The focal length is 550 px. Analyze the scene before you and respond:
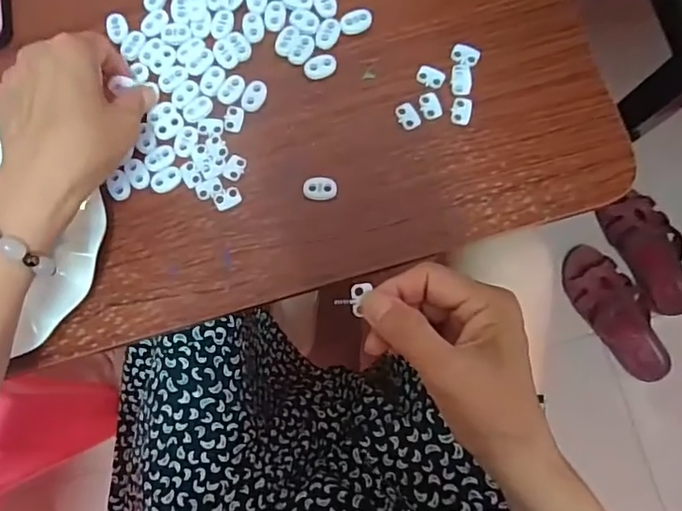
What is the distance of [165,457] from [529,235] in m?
0.363

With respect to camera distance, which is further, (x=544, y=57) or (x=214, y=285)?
(x=544, y=57)

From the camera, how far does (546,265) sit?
0.482 metres

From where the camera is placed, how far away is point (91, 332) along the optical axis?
361 mm

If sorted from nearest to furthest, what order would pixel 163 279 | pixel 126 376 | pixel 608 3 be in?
pixel 163 279, pixel 126 376, pixel 608 3

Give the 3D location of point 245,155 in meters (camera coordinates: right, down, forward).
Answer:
(-0.070, -0.071, 0.394)

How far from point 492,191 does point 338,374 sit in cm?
29.1

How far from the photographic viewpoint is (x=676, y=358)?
1.013 m

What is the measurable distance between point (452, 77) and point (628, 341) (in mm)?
633

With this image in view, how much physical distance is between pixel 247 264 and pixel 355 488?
237mm

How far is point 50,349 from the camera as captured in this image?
0.357 meters

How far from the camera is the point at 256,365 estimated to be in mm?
618

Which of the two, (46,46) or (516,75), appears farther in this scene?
(516,75)

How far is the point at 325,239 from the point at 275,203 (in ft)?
0.143

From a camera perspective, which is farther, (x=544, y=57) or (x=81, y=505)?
(x=81, y=505)

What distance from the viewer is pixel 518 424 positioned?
0.959ft

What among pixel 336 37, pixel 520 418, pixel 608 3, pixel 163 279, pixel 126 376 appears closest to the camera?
pixel 520 418

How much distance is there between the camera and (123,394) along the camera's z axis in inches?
23.51

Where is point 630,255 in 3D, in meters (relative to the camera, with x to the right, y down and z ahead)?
(0.441, 0.004, 0.929)

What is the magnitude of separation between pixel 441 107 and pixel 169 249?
0.215 m

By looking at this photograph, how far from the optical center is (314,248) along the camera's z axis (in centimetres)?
38.4

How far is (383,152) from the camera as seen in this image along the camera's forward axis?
0.400 metres

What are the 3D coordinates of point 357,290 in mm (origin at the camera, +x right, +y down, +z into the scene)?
(8, 20, 312)
